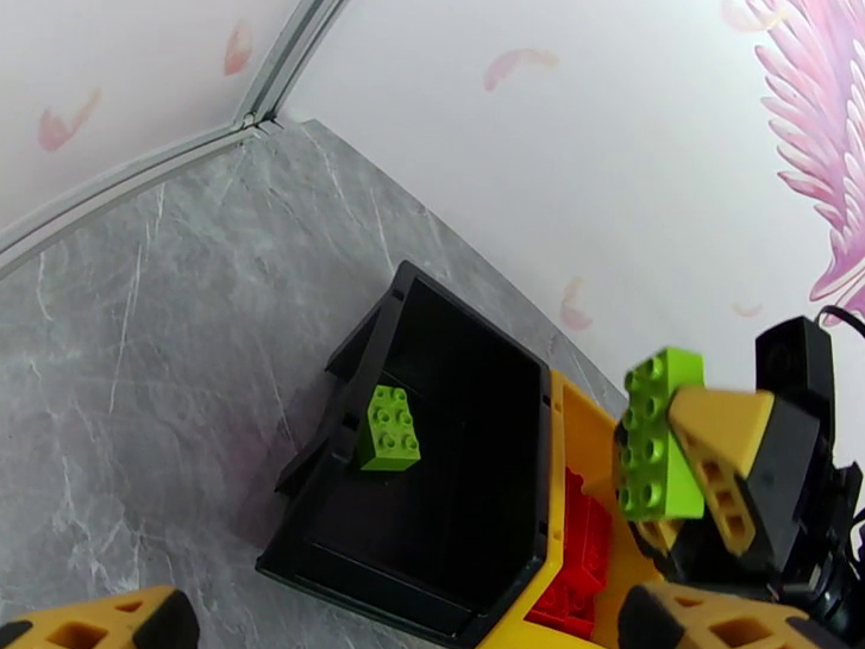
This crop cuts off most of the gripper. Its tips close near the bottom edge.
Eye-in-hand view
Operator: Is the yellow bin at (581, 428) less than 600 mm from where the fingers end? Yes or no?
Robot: Yes.
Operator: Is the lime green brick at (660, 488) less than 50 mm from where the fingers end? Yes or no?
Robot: No.
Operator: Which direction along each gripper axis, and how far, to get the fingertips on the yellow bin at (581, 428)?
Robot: Right 118 mm, down 104 mm, forward 223 mm.
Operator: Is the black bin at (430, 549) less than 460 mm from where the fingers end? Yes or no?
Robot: Yes.
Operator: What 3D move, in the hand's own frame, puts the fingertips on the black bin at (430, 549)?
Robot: Right 9 mm, down 137 mm, forward 146 mm.
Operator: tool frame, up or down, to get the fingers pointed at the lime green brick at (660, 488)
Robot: Down.
